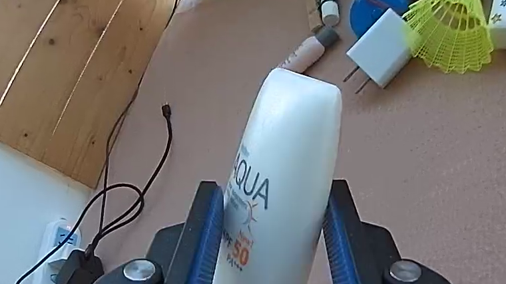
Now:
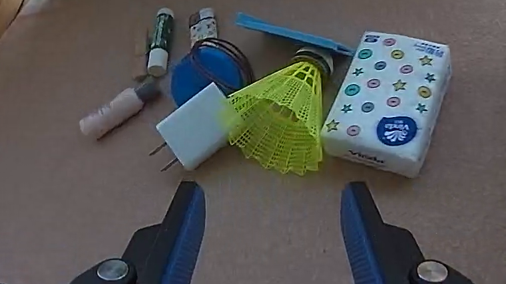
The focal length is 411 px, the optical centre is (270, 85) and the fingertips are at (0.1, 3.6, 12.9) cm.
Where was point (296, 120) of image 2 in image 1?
[466, 21]
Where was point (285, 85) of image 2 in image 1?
out of view
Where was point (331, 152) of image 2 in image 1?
[498, 44]
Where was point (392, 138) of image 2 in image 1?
out of view
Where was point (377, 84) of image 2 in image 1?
out of view
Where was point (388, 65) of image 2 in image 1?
out of view
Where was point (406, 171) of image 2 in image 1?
out of view
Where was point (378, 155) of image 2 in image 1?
out of view
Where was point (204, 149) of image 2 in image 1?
[392, 63]
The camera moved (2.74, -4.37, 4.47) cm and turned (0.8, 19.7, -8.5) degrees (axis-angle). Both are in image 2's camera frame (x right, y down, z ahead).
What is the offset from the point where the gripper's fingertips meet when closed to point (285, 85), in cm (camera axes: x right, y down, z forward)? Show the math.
In image 1: out of view, so can't triangulate
Depth by eye ≈ 22.0 cm
Right of the camera = (x − centre x) × depth / focal length = (285 − 270) × 22.0 / 411 = 0.8 cm
Down from the camera = (y − centre y) × depth / focal length = (85 − 85) × 22.0 / 411 = 0.0 cm
From the fingertips = (right, down, depth) − fingertips = (0.8, 0.0, 22.0) − (0.1, 3.6, 12.9) = (0.7, -3.6, 9.1) cm
Between the fingers? no
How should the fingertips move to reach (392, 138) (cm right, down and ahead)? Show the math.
In image 1: out of view, so can't triangulate
Depth by eye ≈ 19.4 cm
Right of the camera ≈ 6.0 cm
Down from the camera ≈ 2.6 cm
From the fingertips = (right, down, depth) − fingertips = (6.0, 2.6, 19.4) − (0.1, 3.6, 12.9) = (5.9, -1.0, 6.5) cm
Between the fingers? no
